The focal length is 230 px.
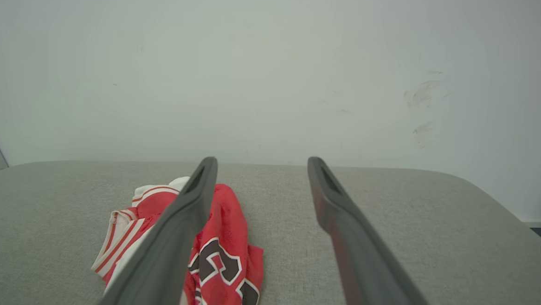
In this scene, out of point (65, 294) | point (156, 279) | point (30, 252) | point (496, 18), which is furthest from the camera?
point (496, 18)

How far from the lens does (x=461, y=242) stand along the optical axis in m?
0.279

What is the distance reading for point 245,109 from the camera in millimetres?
632

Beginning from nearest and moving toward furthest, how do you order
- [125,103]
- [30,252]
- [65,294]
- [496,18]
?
[65,294] → [30,252] → [496,18] → [125,103]

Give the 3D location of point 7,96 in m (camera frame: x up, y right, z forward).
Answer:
(0.192, -0.903, 0.692)

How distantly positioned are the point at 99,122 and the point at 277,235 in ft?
2.357

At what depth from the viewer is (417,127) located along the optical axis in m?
0.606

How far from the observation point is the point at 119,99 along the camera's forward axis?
65.8 centimetres

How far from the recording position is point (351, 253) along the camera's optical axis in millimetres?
67

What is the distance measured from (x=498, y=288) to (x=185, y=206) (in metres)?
0.322

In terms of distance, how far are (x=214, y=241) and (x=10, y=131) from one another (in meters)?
1.068

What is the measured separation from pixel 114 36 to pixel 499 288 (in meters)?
0.879

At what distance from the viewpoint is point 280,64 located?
57.8cm

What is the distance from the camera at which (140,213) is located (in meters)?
0.281

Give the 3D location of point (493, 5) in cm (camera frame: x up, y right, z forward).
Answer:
(32.6, 49.6, 48.6)

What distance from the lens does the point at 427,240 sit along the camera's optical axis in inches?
11.18

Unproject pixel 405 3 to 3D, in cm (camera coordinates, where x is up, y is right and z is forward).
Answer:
(33.3, 30.2, 50.3)

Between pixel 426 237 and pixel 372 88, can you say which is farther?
pixel 372 88

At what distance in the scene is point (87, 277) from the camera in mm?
233

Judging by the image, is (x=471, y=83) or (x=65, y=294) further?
(x=471, y=83)

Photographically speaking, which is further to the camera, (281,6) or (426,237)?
(281,6)

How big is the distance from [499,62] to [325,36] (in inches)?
16.38

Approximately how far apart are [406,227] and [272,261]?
0.609ft
